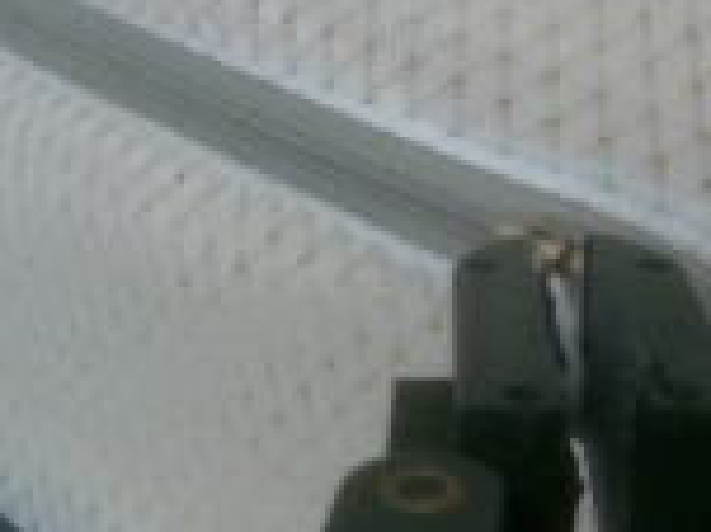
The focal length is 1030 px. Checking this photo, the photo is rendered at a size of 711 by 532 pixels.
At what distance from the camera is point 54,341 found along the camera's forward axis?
21.1 cm

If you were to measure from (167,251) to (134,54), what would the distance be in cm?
4.4

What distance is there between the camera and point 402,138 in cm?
17.6

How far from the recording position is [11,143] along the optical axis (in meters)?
0.220

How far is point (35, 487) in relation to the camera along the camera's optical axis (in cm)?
21.1

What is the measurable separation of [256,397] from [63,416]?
0.048 m

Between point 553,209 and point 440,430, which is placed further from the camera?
point 553,209

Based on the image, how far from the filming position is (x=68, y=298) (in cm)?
20.9

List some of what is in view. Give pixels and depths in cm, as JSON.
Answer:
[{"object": "grey tape", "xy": [58, 40], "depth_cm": 22.4}]

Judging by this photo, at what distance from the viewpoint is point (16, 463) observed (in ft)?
0.704

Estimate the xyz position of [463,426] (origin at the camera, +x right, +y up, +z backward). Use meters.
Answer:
(0.009, -0.012, -0.079)

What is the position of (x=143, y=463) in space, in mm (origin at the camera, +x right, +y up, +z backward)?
(-39, -37, -196)

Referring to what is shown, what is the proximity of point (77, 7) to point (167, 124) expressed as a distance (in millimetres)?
39

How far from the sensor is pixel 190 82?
20.3 centimetres

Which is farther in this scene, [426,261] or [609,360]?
[426,261]

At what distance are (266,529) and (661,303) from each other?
10.8cm

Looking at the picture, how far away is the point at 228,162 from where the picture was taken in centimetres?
19.2

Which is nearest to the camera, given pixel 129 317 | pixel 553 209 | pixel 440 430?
pixel 440 430
